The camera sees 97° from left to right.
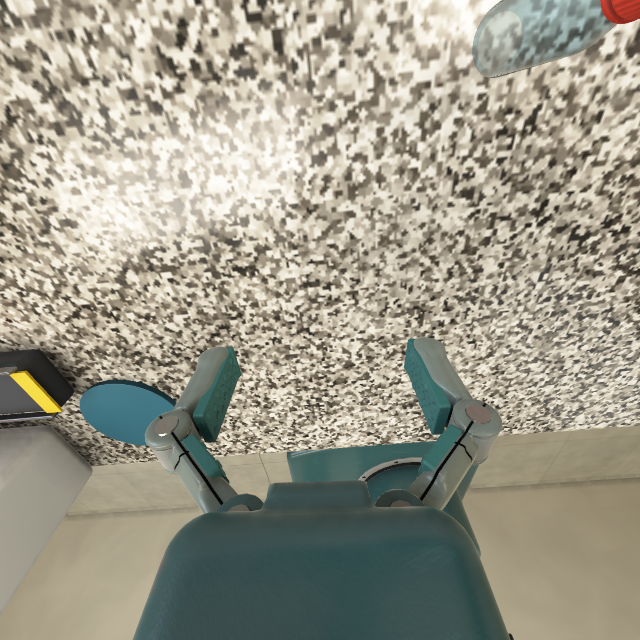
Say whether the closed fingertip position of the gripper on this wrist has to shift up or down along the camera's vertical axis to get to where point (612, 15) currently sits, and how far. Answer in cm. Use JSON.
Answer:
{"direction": "up", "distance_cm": 11.0}

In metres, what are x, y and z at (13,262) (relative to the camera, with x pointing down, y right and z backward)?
(-0.043, -0.230, -0.211)

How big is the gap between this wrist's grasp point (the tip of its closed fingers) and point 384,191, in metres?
0.129

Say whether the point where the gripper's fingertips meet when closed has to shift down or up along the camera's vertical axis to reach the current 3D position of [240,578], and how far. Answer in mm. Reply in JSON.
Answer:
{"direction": "down", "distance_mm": 26}

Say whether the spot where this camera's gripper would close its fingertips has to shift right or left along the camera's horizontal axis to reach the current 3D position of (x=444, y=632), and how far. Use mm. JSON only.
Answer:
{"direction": "right", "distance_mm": 17}

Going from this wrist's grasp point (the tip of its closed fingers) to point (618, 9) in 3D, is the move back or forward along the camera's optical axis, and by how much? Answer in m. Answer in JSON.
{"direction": "back", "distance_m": 0.035}

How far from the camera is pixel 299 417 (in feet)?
1.041

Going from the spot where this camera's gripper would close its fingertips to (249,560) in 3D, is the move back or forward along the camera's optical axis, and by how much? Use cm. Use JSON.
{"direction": "back", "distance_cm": 7.3}

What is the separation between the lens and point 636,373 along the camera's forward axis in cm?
28.7

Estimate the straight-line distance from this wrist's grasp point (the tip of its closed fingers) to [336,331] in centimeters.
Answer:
13.3

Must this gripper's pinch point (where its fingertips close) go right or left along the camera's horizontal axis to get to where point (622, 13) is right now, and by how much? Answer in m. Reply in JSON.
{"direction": "right", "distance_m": 0.091}

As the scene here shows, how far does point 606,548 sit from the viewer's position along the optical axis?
1.797m

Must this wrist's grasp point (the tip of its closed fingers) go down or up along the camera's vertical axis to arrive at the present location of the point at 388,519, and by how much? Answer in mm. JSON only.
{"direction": "down", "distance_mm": 21}

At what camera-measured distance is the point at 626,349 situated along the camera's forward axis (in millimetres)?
269

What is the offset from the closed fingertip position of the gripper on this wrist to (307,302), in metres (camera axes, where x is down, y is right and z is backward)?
(-0.029, -0.011, -0.115)

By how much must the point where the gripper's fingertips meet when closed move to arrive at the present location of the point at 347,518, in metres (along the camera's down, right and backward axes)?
(0.022, 0.005, 0.067)

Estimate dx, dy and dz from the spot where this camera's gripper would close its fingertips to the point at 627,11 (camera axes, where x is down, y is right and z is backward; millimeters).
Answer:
(-106, 91, 36)
